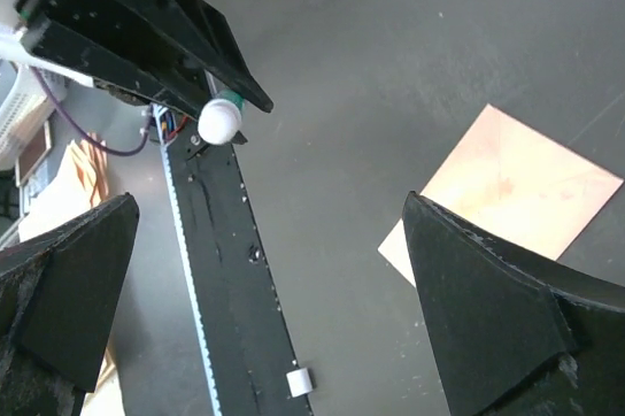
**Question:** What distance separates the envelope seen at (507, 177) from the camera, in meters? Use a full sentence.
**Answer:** The envelope seen at (507, 177) sits 0.356 meters from the camera.

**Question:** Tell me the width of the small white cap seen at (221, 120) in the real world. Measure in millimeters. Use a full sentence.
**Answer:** The span of the small white cap seen at (221, 120) from edge to edge is 21 millimeters.

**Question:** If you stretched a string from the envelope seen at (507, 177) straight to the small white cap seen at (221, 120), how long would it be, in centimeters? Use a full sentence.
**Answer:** A string stretched from the envelope seen at (507, 177) to the small white cap seen at (221, 120) would measure 25.8 centimeters.

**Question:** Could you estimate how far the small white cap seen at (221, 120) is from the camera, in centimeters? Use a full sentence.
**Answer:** From where the picture was taken, the small white cap seen at (221, 120) is about 20.7 centimeters away.

